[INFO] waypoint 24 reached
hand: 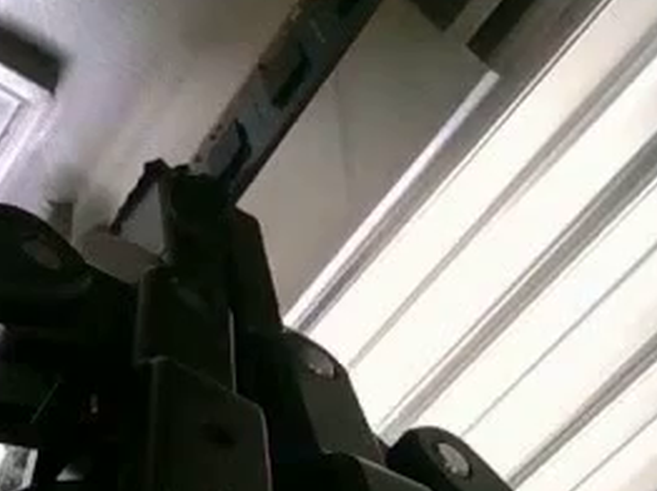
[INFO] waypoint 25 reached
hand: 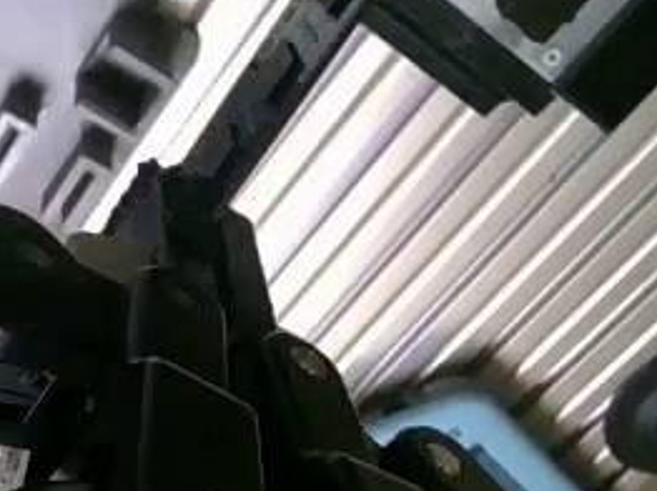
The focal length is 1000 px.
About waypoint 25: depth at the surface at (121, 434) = 88 mm
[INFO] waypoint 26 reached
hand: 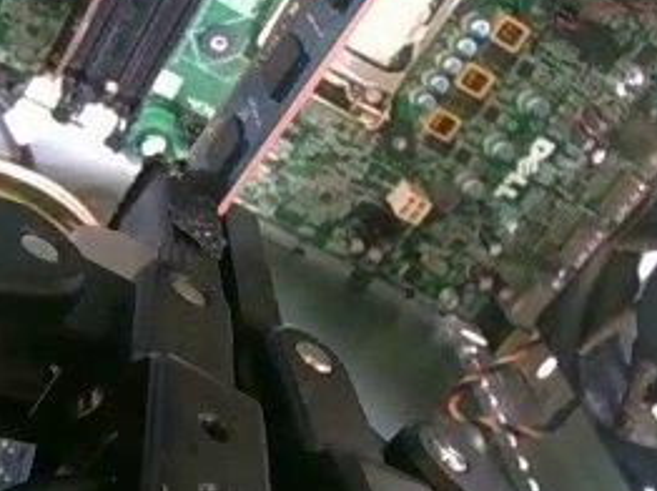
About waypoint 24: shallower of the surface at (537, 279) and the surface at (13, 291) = the surface at (13, 291)
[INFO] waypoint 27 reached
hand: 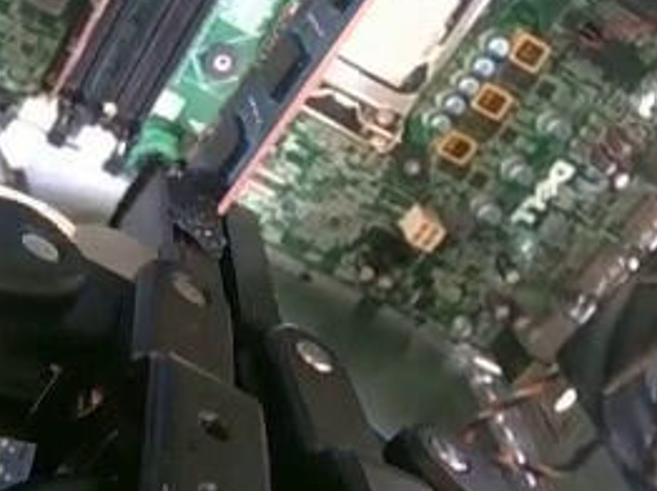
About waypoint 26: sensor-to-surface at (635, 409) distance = 296 mm
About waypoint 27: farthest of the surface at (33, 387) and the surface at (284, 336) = the surface at (284, 336)
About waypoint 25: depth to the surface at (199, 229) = 146 mm
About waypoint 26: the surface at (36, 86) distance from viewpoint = 329 mm
